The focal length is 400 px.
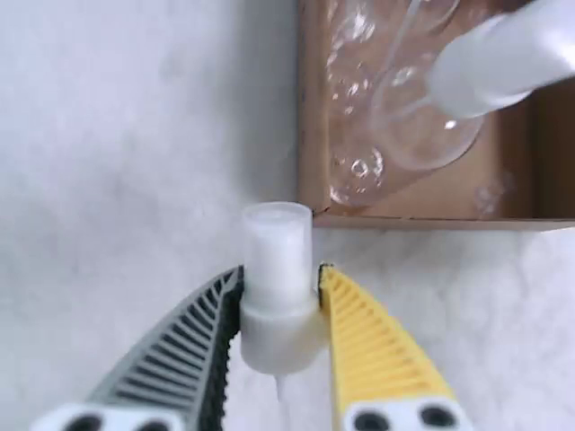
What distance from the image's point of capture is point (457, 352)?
0.223 meters

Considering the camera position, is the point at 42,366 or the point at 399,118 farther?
the point at 42,366

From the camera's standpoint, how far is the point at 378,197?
0.735 ft

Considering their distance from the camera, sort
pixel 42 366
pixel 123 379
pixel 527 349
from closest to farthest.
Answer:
pixel 123 379, pixel 42 366, pixel 527 349

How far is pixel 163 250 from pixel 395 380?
0.146 m

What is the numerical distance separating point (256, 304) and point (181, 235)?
10.4 cm

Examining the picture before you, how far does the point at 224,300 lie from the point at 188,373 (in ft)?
0.087

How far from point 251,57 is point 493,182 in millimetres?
159

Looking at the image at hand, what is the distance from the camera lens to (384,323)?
10.3 centimetres

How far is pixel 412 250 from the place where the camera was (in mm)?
228

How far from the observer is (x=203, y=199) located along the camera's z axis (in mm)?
211

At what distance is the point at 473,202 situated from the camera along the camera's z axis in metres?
0.238

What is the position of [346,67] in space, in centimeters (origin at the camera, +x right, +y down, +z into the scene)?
(3.3, -8.5, 23.2)

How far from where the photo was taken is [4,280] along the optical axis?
0.188 m

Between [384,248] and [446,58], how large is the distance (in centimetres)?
12.5

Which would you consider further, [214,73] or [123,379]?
[214,73]

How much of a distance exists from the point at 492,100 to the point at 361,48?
0.146 metres

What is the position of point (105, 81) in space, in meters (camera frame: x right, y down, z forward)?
(-0.095, -0.070, 0.211)

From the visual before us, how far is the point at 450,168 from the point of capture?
0.238 m

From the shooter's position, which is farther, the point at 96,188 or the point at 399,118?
the point at 96,188

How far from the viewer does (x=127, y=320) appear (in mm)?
195

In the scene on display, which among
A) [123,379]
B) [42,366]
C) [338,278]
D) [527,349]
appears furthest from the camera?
[527,349]

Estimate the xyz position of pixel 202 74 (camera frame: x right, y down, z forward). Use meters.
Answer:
(-0.047, -0.078, 0.221)
